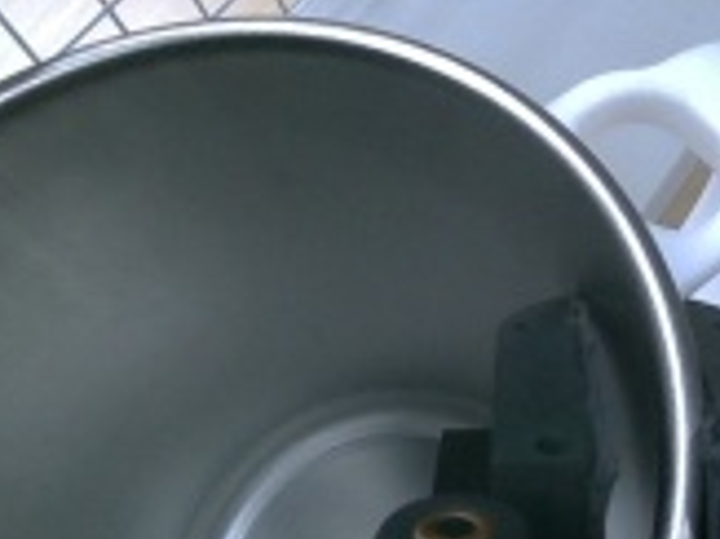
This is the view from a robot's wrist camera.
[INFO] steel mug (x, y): (x=94, y=386)
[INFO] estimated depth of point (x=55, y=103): 13.5 cm
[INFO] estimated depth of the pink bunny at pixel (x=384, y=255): pink bunny not visible
